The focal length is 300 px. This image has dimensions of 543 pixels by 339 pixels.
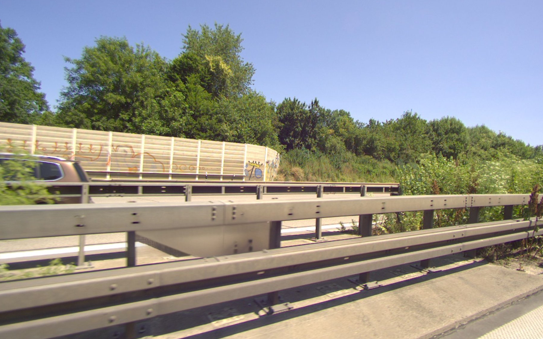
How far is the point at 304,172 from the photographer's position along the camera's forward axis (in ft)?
105

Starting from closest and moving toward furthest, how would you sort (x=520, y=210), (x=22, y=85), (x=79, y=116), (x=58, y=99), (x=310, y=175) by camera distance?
(x=520, y=210) → (x=79, y=116) → (x=58, y=99) → (x=310, y=175) → (x=22, y=85)

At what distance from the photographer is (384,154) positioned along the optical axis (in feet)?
148

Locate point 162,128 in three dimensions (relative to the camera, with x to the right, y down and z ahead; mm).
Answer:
(-8588, -3099, 23325)

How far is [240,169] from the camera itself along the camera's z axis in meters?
24.8

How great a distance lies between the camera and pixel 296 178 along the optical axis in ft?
102

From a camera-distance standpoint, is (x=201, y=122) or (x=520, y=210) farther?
(x=201, y=122)

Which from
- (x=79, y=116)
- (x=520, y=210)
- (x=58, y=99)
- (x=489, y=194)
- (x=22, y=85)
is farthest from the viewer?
(x=22, y=85)

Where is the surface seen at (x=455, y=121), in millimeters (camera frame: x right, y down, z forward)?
(33937, -8492, 54619)

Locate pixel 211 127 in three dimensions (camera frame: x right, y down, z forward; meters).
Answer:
(-5.22, -3.54, 25.90)

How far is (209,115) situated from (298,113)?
43.8ft

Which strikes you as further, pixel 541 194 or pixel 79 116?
pixel 79 116

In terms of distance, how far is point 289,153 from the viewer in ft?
113

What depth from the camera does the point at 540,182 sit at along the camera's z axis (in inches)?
268

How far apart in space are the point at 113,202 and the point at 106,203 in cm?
21

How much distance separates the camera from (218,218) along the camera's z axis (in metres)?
2.42

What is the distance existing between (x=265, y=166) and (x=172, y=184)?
2229 cm

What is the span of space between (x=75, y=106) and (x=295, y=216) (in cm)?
3133

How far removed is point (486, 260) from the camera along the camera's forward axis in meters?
4.82

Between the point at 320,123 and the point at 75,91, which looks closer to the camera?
the point at 75,91

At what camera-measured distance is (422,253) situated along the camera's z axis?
3622 mm

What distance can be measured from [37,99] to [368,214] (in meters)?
51.3

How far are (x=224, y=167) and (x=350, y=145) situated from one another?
81.5 feet
